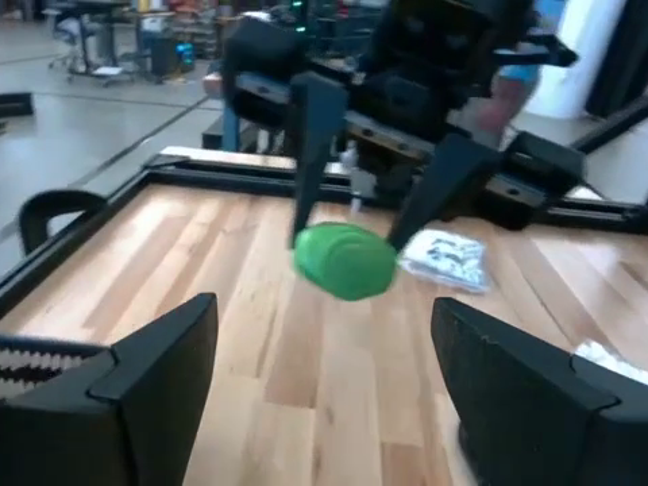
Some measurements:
Using a camera frame where z increases straight out from the lens, is the z value of the green bottle near (344, 257) smaller than that of the white packet near (443, 255)? Answer in JSON.
Answer:
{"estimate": "yes"}
Starting at the white packet near (443, 255) and applying the offset to the green bottle near (344, 257) twice, on which side of the green bottle near (344, 257) do you land, left or right? Answer in JSON.
Answer:
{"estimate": "left"}
Which word wrongly describes where the green bottle near (344, 257) is relative to the white packet near (443, 255), left or right? Answer in JSON.
Answer:
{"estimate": "right"}
